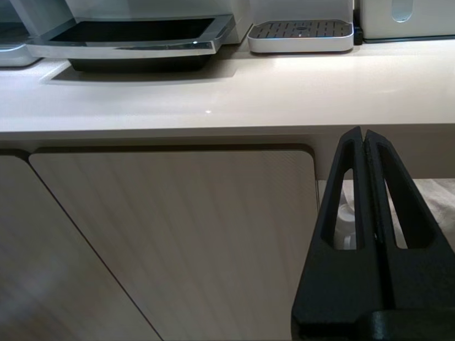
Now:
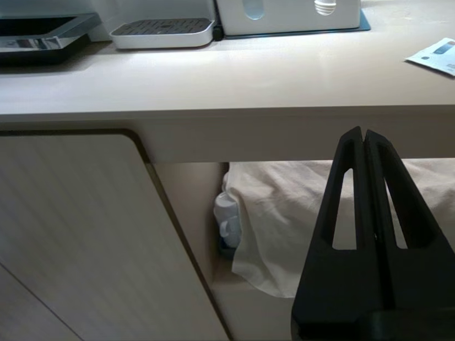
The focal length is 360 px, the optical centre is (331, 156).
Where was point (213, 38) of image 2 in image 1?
[354, 42]
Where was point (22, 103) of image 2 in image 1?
[191, 116]
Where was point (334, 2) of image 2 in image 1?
out of view
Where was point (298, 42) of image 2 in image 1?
[448, 47]
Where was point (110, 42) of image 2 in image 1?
[240, 45]
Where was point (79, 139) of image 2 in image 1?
[255, 155]
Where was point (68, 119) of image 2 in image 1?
[248, 134]
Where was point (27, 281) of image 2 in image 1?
[139, 298]
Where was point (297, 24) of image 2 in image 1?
[442, 27]
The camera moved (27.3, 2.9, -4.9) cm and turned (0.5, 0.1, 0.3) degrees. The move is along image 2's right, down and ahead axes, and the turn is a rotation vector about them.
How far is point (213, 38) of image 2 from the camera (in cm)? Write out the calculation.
In image 1: (354, 42)
Lens distortion: small
Corrected for the turn = (354, 42) rotated by (-0.5, -0.1, -0.3) degrees = (353, 45)
Parallax in x = 353 - 213 = 140 px
Pixels from centre = 353 - 331 = 22 px
Depth = (focal length · move right - pixels from centre · move ahead) / parallax = (360 · 27.3 - 22 · (-4.9)) / 140 = (9828 - (-107.8)) / 140 = 9935.8 / 140 = 71.0 cm
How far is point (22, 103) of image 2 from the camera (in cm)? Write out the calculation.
In image 1: (191, 116)
Lens distortion: small
Corrected for the turn = (191, 116) rotated by (-0.5, -0.1, -0.3) degrees = (190, 120)
Parallax in x = 190 - 22 = 168 px
Pixels from centre = 190 - 331 = -141 px
Depth = (focal length · move right - pixels from centre · move ahead) / parallax = (360 · 27.3 - (-141) · (-4.9)) / 168 = (9828 - 690.9) / 168 = 9137.1 / 168 = 54.4 cm
